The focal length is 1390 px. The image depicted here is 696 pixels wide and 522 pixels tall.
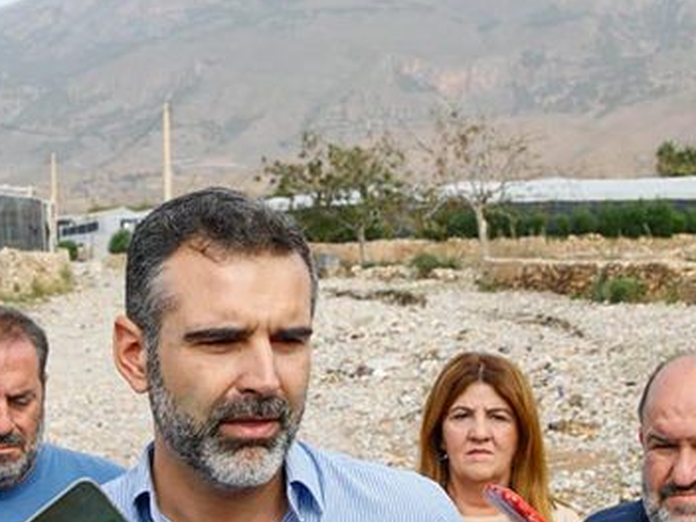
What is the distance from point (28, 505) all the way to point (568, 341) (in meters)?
19.2

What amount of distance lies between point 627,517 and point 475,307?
1097 inches

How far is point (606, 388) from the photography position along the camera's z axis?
16599 millimetres

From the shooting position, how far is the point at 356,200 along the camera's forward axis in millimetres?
59554

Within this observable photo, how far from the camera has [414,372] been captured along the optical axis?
19.8 metres

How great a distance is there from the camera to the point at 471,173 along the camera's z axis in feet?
246

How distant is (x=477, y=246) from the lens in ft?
173

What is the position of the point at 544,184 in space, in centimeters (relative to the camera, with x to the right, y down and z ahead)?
(966, -372, 6889)

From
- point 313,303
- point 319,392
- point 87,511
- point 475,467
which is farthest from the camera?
point 319,392

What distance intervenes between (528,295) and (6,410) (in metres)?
31.1

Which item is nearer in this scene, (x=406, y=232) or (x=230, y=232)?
(x=230, y=232)

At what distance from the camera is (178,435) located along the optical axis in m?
2.43

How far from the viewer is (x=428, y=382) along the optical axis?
1872 cm

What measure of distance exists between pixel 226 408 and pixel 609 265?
34982 millimetres

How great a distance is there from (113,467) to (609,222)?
4825cm

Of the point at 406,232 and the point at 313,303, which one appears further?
the point at 406,232

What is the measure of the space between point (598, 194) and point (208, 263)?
63354 millimetres

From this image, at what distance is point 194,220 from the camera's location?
8.16 ft

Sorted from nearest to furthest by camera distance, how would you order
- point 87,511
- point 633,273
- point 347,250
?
point 87,511
point 633,273
point 347,250

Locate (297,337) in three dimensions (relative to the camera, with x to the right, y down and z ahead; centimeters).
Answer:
(-9, 14, 250)

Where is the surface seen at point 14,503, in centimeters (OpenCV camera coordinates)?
(-111, 80, 458)

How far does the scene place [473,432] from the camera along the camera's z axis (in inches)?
182

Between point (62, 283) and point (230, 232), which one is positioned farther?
point (62, 283)
